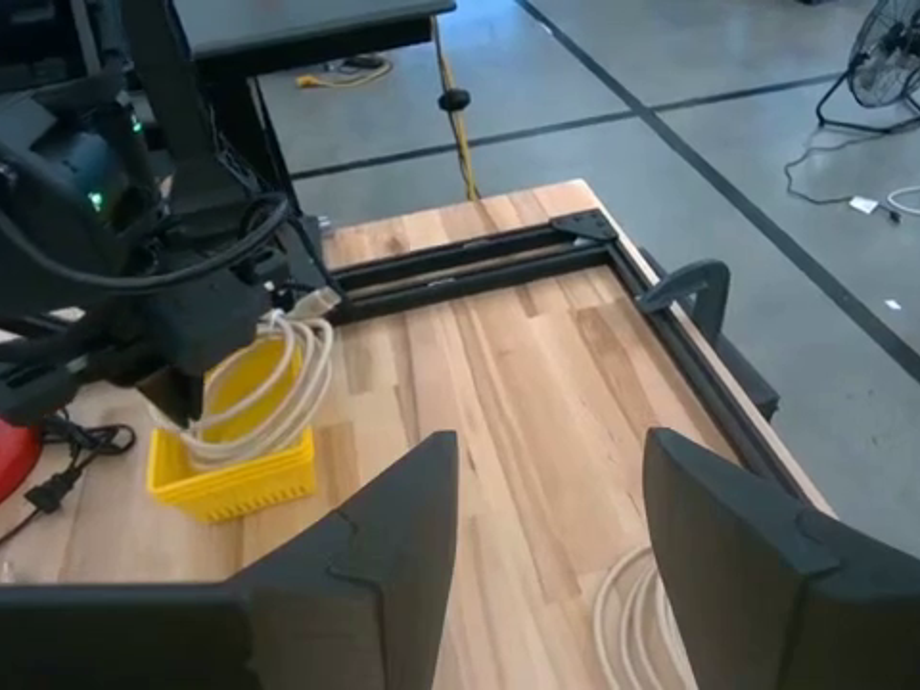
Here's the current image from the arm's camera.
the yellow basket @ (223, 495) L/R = left
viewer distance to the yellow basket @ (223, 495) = 456 millimetres
